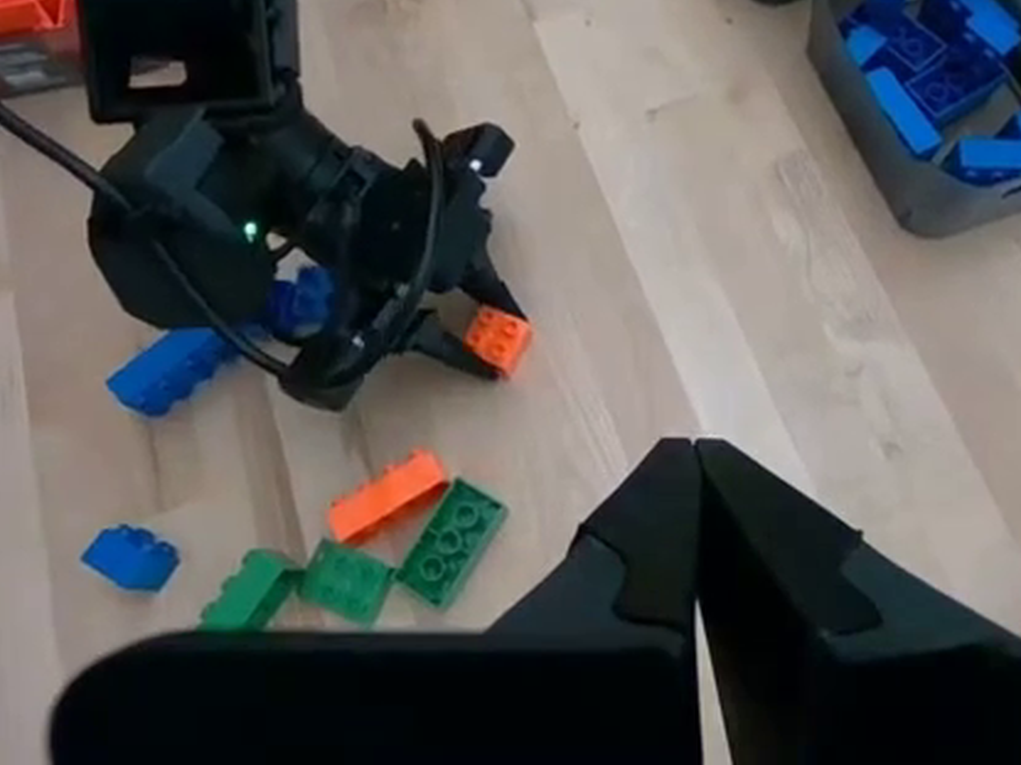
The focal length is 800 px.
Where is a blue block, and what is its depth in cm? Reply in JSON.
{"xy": [131, 554], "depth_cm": 41.8}
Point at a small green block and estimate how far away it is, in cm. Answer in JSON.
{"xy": [257, 591], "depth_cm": 41.1}
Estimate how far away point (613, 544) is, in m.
0.07
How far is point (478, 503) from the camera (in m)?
0.44
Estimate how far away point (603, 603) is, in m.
0.06
